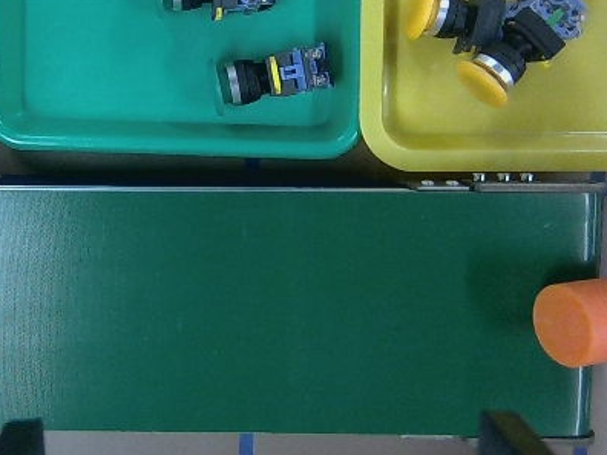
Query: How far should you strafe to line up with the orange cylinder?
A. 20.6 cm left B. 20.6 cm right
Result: B. 20.6 cm right
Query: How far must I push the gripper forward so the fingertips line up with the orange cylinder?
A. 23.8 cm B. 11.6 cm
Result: A. 23.8 cm
